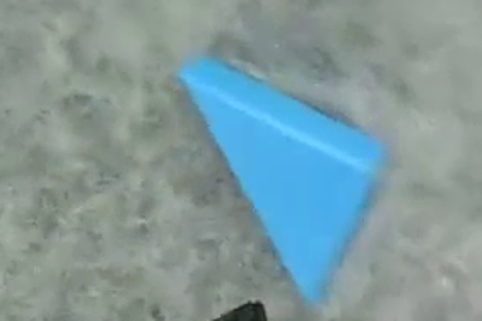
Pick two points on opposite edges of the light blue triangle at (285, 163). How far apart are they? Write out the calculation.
Physical size ≈ 2.2 cm
Edges: (241, 189), (351, 126)
Apparent size = √((351 − 241)² + (189 − 126)²) = 127 px
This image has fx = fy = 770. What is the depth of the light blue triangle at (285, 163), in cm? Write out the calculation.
Distance = focal length × physical size ÷ apparent size = 770 × 2.2 ÷ 127 = 13.3 cm
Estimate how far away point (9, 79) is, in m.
0.13
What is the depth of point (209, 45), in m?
0.13
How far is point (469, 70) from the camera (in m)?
0.13
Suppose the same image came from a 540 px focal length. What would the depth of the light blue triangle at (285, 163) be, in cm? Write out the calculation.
Distance = focal length × physical size ÷ apparent size = 540 × 2.2 ÷ 127 = 9.4 cm
